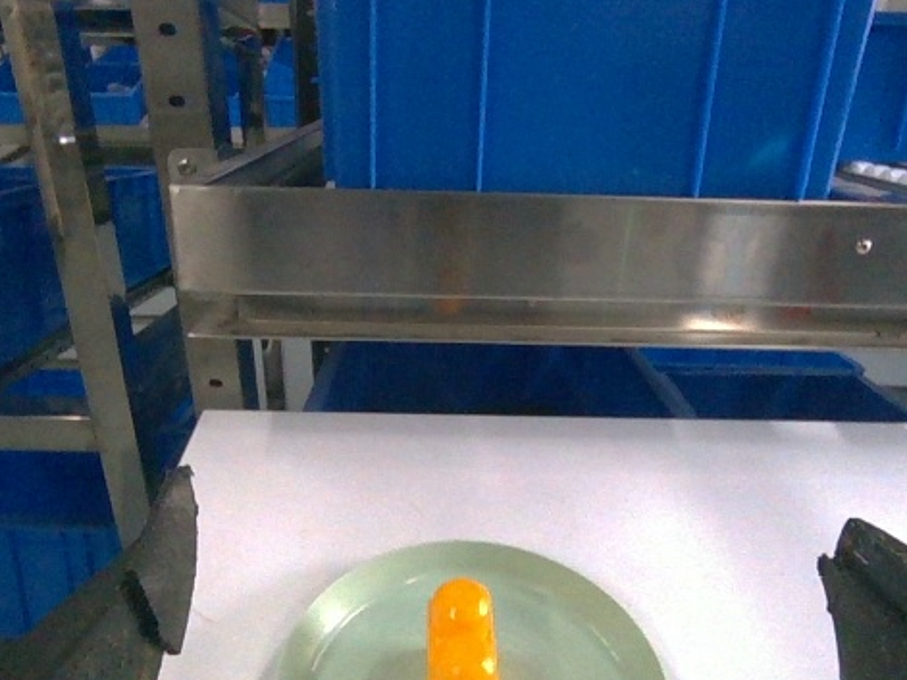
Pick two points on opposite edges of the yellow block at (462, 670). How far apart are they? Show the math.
Physical size ≈ 2.9 cm
Endpoints: (428, 670), (497, 670)
Apparent size = 497 - 428 = 69 px
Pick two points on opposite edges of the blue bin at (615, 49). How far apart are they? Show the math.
Physical size ≈ 31.9 cm
Endpoints: (321, 42), (860, 56)
Apparent size = sqrt((860 - 321)^2 + (56 - 42)^2) = 539 px
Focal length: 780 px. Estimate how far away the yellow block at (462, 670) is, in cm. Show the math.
Distance = focal length * physical size / apparent size = 780 * 2.9 / 69 = 32.8 cm
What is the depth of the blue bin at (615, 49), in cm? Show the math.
Distance = focal length * physical size / apparent size = 780 * 31.9 / 539 = 46.2 cm
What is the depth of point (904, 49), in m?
0.91
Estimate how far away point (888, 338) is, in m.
0.52
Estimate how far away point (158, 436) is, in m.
0.73
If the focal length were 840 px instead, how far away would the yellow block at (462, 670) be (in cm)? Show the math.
Distance = focal length * physical size / apparent size = 840 * 2.9 / 69 = 35.3 cm
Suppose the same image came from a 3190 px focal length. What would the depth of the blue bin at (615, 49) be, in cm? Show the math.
Distance = focal length * physical size / apparent size = 3190 * 31.9 / 539 = 188.8 cm
